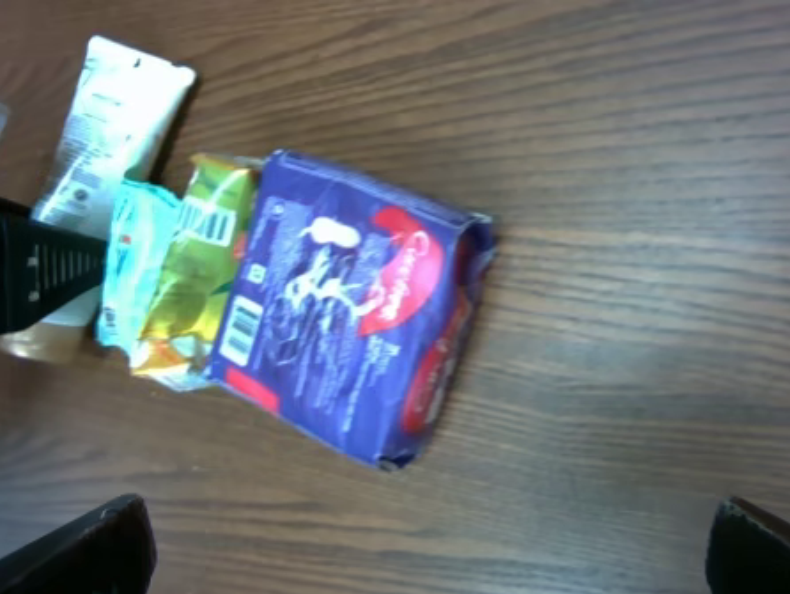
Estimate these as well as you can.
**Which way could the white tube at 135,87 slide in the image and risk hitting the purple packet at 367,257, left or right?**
right

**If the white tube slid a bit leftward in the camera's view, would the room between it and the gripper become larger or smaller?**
larger

